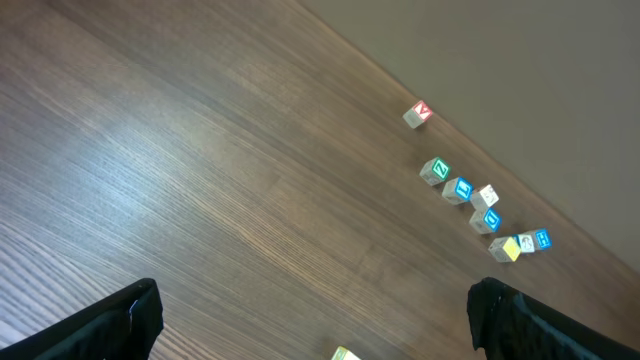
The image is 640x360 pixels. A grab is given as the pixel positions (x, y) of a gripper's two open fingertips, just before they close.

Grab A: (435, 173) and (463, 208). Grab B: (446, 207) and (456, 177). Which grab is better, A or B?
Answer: B

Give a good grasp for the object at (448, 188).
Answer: [[445, 210], [453, 172]]

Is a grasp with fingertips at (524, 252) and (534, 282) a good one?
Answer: No

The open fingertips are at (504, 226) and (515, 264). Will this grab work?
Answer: Yes

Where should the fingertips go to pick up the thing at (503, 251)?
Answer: [[510, 230], [521, 259]]

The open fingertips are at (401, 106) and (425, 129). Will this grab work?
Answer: Yes

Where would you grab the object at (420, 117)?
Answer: [[405, 108], [422, 126]]

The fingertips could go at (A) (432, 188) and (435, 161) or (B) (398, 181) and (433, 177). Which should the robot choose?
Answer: A

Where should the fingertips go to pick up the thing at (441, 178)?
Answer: [[420, 164], [439, 184]]

